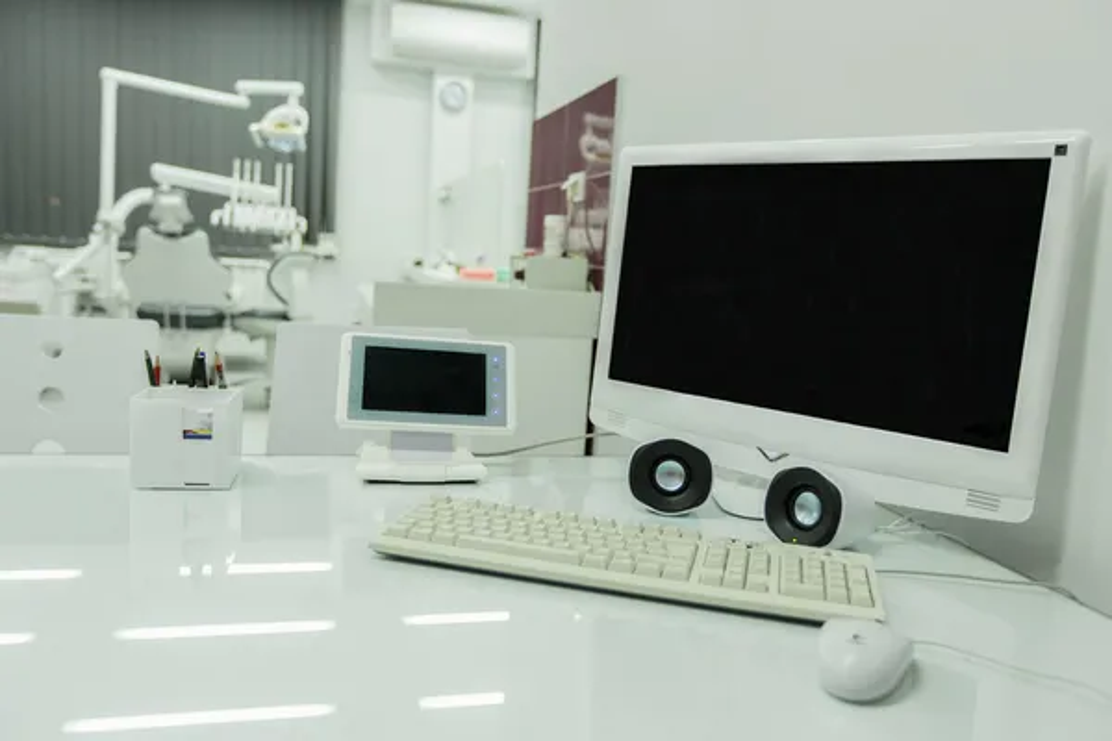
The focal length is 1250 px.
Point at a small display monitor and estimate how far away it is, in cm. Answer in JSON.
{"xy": [425, 384], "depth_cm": 143.4}
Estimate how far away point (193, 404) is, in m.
1.323
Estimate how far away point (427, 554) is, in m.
1.109
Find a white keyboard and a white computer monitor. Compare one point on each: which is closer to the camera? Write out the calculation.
White keyboard: pixel (638, 560), depth ≈ 108.4 cm
White computer monitor: pixel (847, 310), depth ≈ 123.9 cm
Depths: 108.4 < 123.9
Answer: white keyboard
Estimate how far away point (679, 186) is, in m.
1.378
